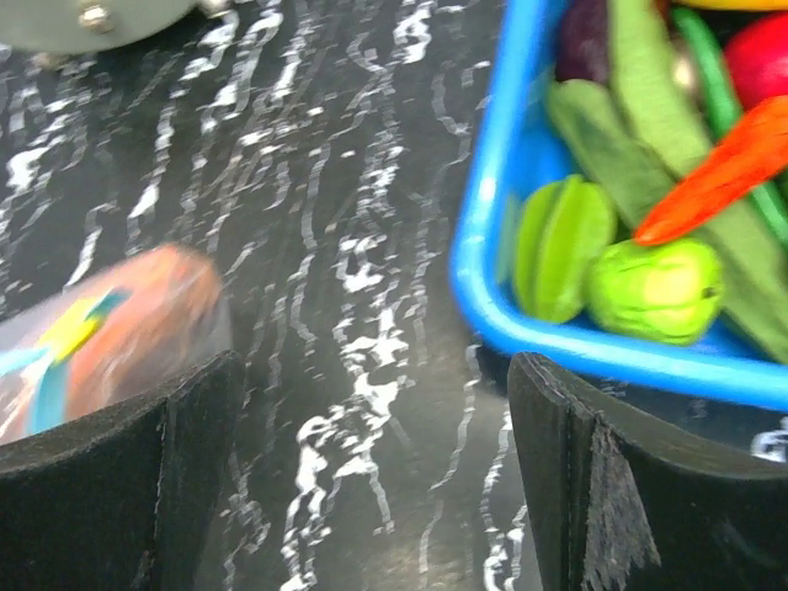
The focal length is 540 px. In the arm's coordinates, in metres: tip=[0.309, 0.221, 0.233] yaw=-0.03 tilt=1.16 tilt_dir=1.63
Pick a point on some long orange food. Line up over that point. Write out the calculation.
Long orange food: pixel (778, 129)
Where the gripper would land: (447, 412)
Gap right in the image: about 0.193 m
Gap up in the image: about 0.143 m
Image right, in the arm's axes = (cos(yaw), sin(yaw)) = (cos(-0.03), sin(-0.03)) = (1.000, -0.030)
Image up, in the arm's axes = (-sin(yaw), cos(yaw)) = (0.030, 1.000)
Move = gap right * image right + gap up * image up = 0.193 * (1.000, -0.030) + 0.143 * (0.030, 1.000) = (0.197, 0.137) m
New position = tip + move = (0.309, 0.221) + (0.197, 0.137) = (0.506, 0.358) m
Distance to move = sqrt(0.197^2 + 0.137^2) = 0.240 m
Lined up before moving (within 0.02 m)? 0.240 >= 0.02, so no
